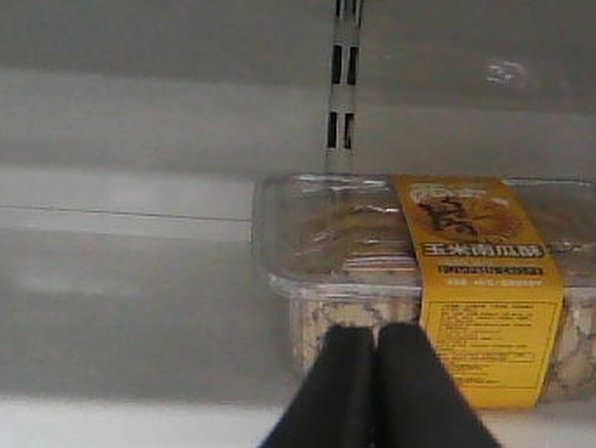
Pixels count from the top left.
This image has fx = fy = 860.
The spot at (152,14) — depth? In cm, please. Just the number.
60.5

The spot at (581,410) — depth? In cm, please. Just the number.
48.1

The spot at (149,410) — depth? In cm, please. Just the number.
48.1

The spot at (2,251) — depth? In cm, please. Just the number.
64.6

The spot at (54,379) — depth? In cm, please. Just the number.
50.6

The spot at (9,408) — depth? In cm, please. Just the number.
48.3

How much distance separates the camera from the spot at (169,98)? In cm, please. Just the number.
63.0

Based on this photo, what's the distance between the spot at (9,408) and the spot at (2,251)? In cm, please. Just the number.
19.1

